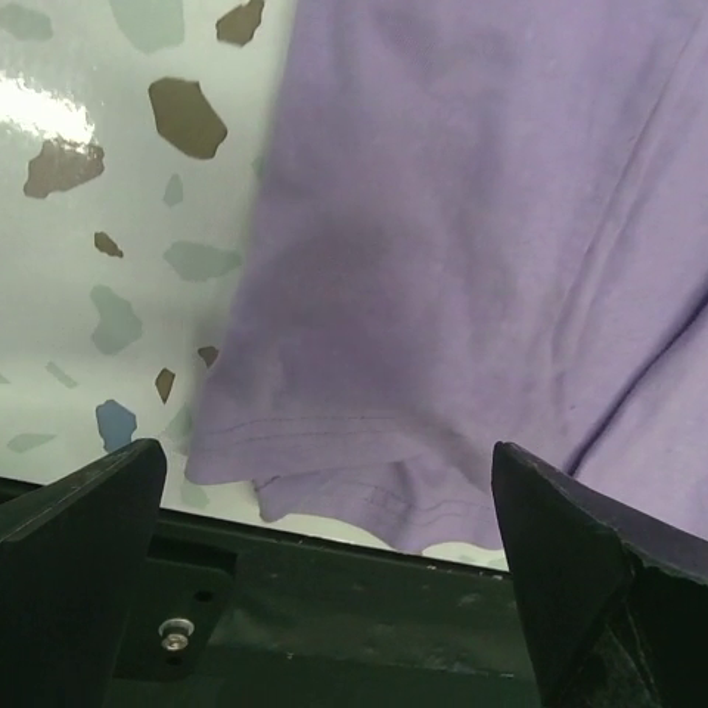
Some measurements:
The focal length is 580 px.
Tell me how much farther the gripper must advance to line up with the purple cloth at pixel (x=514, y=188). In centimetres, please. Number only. 6.9
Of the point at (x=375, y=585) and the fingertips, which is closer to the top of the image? the fingertips
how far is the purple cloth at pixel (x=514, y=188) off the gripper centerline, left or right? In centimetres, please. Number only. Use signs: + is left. -5.5
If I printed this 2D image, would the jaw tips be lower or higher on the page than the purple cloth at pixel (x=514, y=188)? lower
